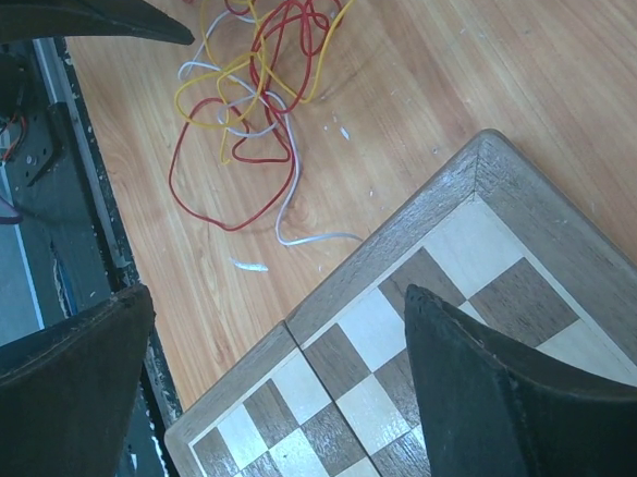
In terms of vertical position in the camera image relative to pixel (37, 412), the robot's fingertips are further up.
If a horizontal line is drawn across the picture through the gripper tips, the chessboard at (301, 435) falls below it.
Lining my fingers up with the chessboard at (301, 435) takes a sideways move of 1.1 centimeters to the right.
